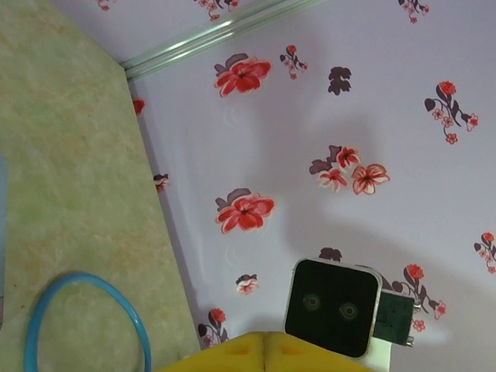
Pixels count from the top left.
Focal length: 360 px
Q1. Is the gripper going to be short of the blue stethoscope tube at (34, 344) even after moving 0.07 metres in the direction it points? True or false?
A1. true

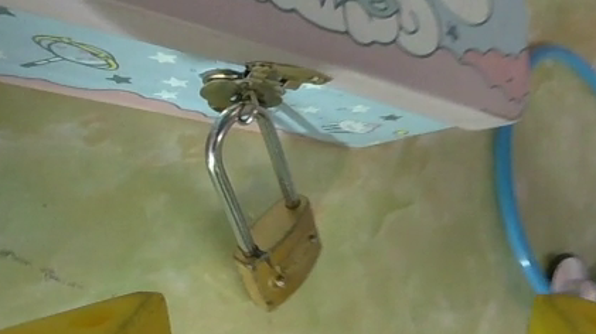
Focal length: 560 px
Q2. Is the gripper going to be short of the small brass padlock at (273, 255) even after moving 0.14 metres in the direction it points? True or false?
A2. false

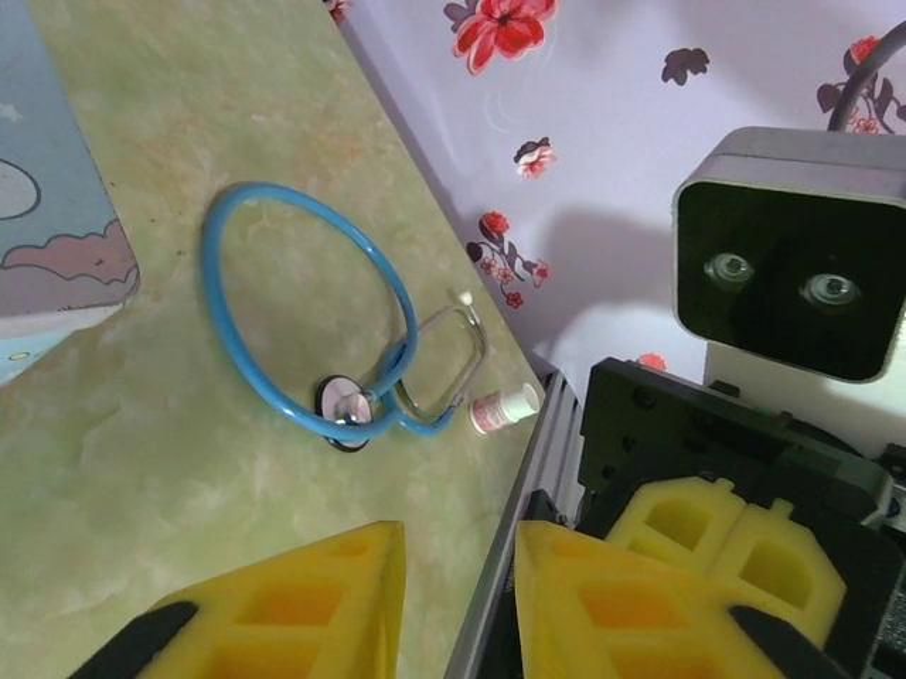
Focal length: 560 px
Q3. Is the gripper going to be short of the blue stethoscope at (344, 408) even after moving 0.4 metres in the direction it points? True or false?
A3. false

